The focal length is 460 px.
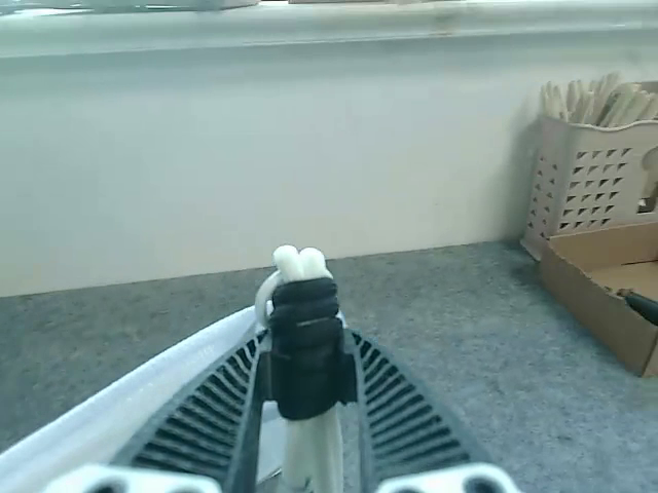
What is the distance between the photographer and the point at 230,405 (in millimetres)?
95

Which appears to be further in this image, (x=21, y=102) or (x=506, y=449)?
(x=21, y=102)

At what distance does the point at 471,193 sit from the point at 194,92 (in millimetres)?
328

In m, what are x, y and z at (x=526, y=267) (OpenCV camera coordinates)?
(0.209, 0.023, 0.522)

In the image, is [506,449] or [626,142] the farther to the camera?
[626,142]

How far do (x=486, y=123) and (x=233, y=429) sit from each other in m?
0.495

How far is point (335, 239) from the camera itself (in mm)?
553

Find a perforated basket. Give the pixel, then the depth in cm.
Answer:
(592,175), 47.9 cm

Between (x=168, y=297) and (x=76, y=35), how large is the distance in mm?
254

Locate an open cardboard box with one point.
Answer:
(608, 288)

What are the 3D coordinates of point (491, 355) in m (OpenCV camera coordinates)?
(0.129, 0.094, 0.399)

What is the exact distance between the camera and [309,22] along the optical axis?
0.420 m

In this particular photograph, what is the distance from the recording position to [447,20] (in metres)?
0.439

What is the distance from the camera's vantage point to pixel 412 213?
1.820 ft

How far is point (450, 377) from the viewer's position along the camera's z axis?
1.239 ft

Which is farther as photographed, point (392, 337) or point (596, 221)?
point (596, 221)

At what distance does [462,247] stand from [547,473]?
30.1 cm

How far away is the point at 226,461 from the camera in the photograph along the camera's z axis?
0.082 meters

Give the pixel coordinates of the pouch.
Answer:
[134, 402]

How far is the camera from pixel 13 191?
45.4cm
